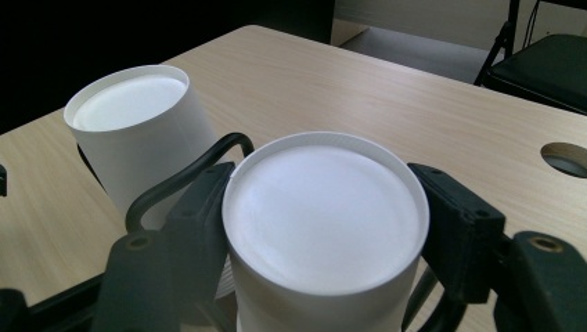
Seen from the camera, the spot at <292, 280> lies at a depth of 6.9 centimeters.
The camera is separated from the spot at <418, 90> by 38.7 centimeters.
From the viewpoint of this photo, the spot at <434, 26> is 140.8 centimeters away.
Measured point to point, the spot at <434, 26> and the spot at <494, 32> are 25.8 centimeters apart.
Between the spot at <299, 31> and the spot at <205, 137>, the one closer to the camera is the spot at <205, 137>.
